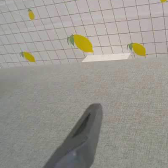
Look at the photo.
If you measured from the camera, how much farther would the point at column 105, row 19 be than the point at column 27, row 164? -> 0.640 m
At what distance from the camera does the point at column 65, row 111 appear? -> 0.266 m
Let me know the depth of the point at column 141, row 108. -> 0.223 m
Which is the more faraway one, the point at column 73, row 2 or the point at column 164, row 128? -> The point at column 73, row 2
